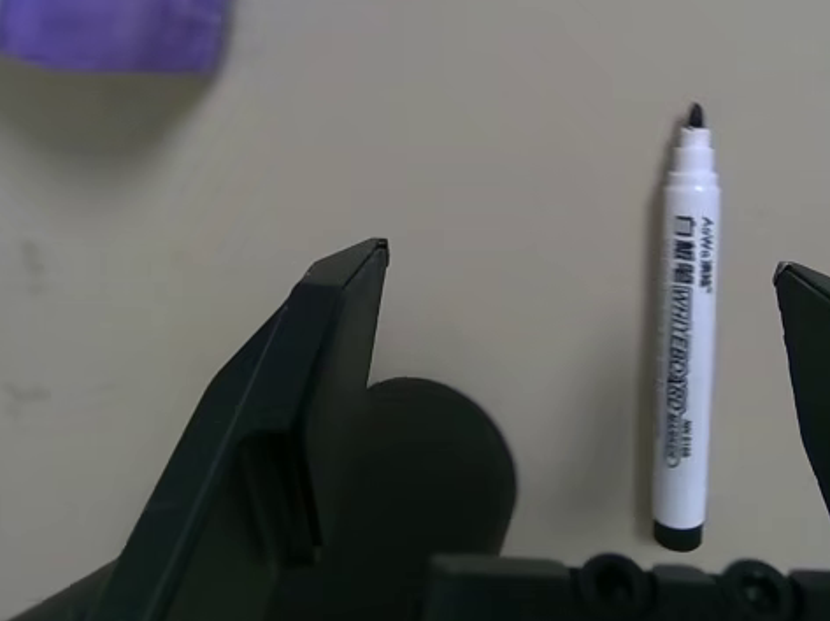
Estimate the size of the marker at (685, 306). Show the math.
Actual size: about 12.1 cm
Opposite edges: (676, 550), (694, 106)
Apparent size = sqrt((694 - 676)^2 + (550 - 106)^2) = 444 px
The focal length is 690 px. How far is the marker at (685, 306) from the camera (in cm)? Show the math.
Distance = focal length * actual size / apparent size = 690 * 12.1 / 444 = 18.8 cm
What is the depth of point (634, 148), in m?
0.186
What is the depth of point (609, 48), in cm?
18.2
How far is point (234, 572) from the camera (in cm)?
7.2
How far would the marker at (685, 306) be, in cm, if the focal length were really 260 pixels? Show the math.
Distance = focal length * actual size / apparent size = 260 * 12.1 / 444 = 7.1 cm
